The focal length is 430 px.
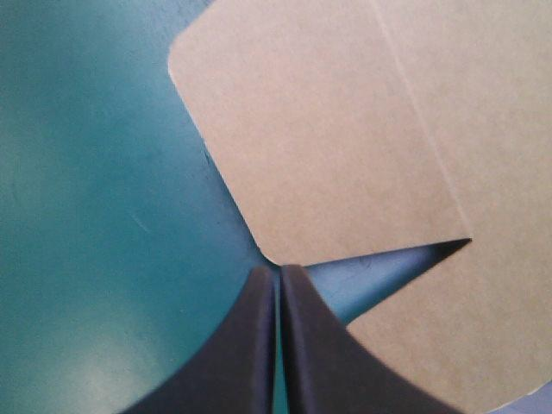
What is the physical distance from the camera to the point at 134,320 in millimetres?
233

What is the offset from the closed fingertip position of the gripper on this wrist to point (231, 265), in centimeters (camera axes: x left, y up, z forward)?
(2.5, -1.3, 12.0)

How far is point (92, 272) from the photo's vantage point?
0.781 ft

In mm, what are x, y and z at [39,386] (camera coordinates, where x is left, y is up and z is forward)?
(122, -105, 224)

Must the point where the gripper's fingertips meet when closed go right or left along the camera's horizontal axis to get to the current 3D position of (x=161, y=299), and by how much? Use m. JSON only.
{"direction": "left", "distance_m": 0.062}

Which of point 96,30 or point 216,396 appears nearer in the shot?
point 216,396

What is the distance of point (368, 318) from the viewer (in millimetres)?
223

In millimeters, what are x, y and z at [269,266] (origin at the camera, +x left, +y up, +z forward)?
(2, -46, 240)

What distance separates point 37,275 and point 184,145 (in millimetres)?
108

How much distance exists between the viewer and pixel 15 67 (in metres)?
0.264

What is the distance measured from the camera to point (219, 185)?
0.250m

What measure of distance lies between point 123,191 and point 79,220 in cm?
2.9

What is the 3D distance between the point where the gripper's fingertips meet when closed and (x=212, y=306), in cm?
12.5

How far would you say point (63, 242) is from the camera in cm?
24.2

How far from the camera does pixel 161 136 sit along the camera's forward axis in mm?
256

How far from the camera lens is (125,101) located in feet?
0.856

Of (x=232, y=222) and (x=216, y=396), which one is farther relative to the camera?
(x=232, y=222)

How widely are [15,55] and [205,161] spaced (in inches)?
5.38

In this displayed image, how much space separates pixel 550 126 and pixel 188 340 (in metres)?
0.203

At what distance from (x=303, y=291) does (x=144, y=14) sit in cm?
23.6

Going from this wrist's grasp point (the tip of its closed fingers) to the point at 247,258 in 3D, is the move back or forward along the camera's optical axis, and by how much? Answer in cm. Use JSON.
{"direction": "forward", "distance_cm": 12.1}

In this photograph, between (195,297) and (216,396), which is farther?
(195,297)

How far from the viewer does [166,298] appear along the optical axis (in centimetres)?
23.5

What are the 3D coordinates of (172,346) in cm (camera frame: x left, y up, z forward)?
(5.3, -8.6, 23.0)
